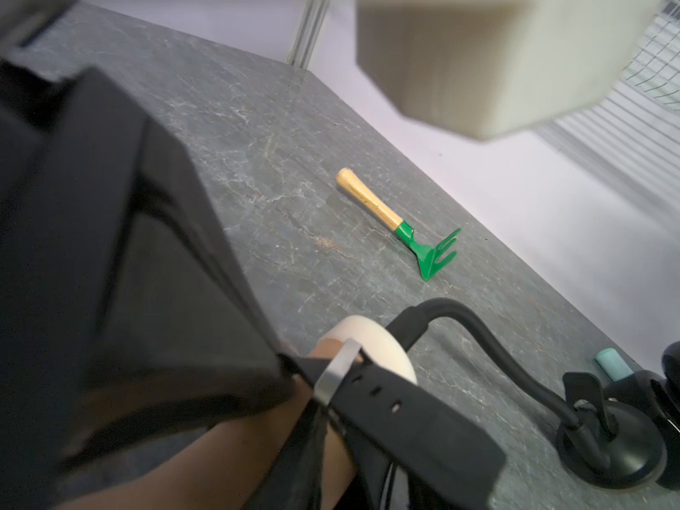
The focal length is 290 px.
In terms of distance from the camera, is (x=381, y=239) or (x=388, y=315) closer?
(x=388, y=315)

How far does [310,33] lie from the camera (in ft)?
2.017

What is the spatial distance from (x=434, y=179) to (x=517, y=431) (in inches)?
16.78

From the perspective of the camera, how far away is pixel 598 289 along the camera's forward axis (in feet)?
1.431

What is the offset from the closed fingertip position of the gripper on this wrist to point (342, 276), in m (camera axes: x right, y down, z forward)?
(-0.005, -0.031, 0.151)

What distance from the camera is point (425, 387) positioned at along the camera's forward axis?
0.681ft

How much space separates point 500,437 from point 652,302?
41.3 centimetres

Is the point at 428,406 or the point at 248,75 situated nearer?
the point at 428,406

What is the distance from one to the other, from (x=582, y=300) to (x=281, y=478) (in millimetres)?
574

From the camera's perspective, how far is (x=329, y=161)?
385 mm

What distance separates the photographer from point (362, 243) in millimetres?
292

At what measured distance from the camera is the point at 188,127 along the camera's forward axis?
29.2 centimetres

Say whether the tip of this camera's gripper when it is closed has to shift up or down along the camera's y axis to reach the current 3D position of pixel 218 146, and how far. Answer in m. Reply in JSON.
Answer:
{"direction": "up", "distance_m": 0.150}

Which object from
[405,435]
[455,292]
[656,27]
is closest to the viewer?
[405,435]

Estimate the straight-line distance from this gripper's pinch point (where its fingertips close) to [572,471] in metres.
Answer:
0.240

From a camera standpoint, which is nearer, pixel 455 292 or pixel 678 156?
pixel 455 292

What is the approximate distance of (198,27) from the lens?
1.618 ft

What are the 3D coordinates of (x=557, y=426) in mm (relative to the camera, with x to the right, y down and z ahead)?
(195, 142, 242)

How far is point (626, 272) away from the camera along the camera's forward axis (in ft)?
1.350

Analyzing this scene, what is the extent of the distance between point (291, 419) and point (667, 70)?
586 mm

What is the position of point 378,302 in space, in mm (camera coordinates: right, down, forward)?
(34, 38, 245)

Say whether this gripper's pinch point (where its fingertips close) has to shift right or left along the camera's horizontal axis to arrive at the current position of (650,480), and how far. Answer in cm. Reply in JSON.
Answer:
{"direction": "right", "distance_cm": 21.6}

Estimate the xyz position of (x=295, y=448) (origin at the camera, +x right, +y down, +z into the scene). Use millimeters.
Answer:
(-10, 44, 71)

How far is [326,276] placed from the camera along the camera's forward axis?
0.781 feet

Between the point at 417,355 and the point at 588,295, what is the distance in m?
0.418

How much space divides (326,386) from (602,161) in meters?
0.544

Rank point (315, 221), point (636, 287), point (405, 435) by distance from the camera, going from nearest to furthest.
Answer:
1. point (405, 435)
2. point (315, 221)
3. point (636, 287)
